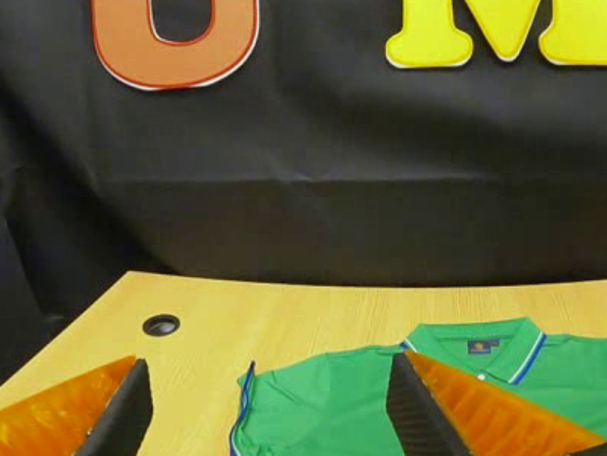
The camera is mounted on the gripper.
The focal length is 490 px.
<question>How much distance separates the camera from pixel (71, 341) in cm?</question>
<answer>57.5 centimeters</answer>
<question>How much distance separates the camera from pixel (233, 88) in cm?</question>
<answer>61.6 centimeters</answer>
<question>How much distance separates the camera from pixel (56, 341) in cm?</question>
<answer>57.1 centimeters</answer>
<question>How much distance separates the camera from pixel (545, 217) in cm?</question>
<answer>59.5 centimeters</answer>
<question>How much distance separates the camera from pixel (371, 264) in cm?</question>
<answer>68.1 centimeters</answer>
<question>How much distance separates the camera from pixel (533, 371) in cm?</question>
<answer>45.9 centimeters</answer>
<question>What's the depth of pixel (488, 70) in this frame in cm?</question>
<answer>53.7 centimeters</answer>
